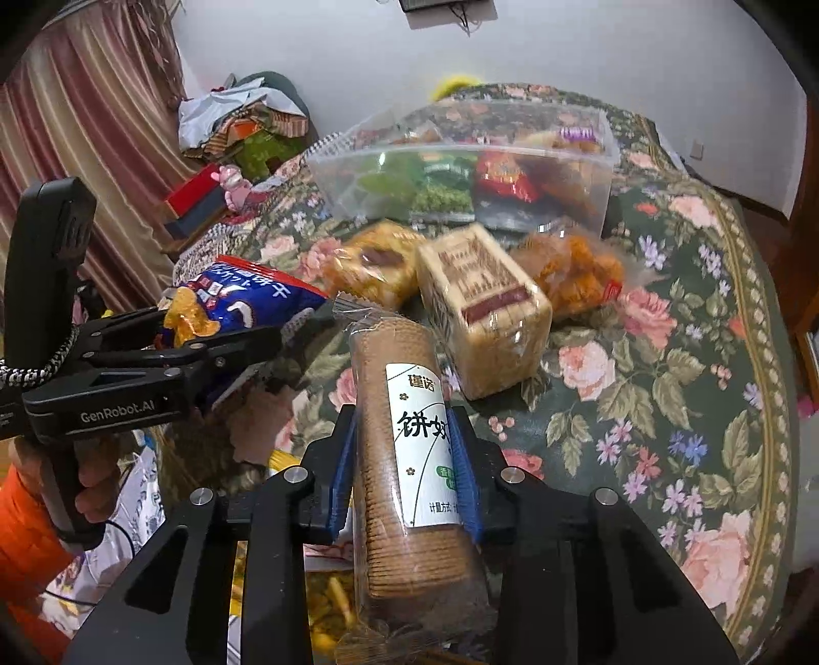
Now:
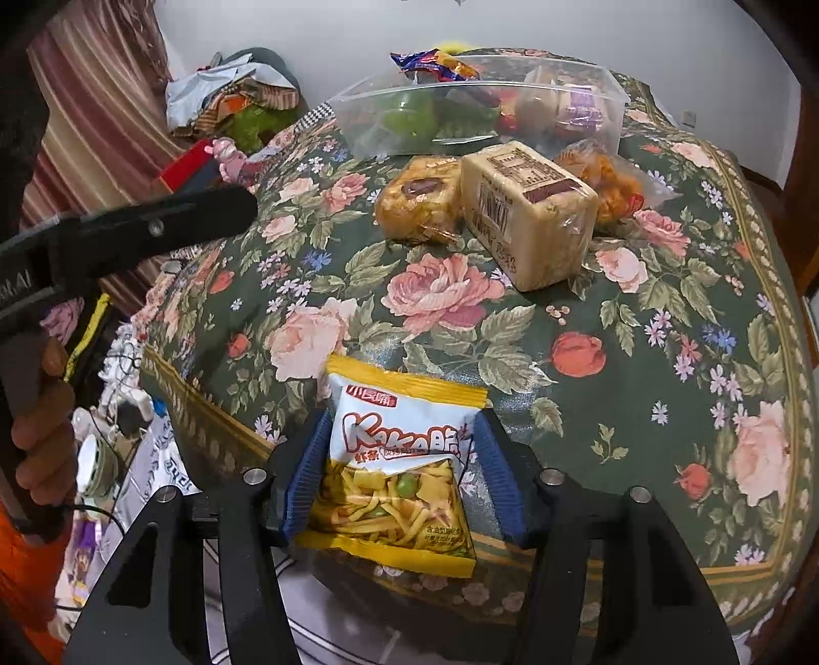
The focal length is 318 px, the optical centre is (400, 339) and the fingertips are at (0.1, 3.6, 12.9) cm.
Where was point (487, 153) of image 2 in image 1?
[442, 243]
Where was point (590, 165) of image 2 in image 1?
[559, 253]
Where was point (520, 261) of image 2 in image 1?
[463, 373]
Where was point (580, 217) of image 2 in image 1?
[528, 333]
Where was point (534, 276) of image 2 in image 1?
[478, 388]
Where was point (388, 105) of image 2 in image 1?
[365, 167]
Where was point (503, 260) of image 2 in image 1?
[452, 363]
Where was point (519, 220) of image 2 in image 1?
[458, 336]
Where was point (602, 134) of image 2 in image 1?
[588, 199]
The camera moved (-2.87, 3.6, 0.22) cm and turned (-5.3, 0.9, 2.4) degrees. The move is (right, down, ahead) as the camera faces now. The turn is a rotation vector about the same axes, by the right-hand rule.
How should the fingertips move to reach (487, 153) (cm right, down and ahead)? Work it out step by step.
In image 1: (442, 243)
Lens distortion: too large to triangulate
Depth ~ 12.9 cm
Right of the camera ~ 4.1 cm
Down from the camera ~ -8.9 cm
From the fingertips = (right, down, depth) - fingertips = (4.1, -8.9, 12.9) - (0.1, 3.6, 12.9) = (4.0, -12.5, 0.0) cm
Would the fingertips close on that exact spot? no
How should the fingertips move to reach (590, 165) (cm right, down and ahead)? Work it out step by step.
In image 1: (559, 253)
Lens distortion: too large to triangulate
Depth ~ 12.6 cm
Right of the camera ~ 10.0 cm
Down from the camera ~ -9.1 cm
From the fingertips = (right, down, depth) - fingertips = (10.0, -9.1, 12.6) - (0.1, 3.6, 12.9) = (9.9, -12.7, -0.3) cm
Would the fingertips close on that exact spot? no
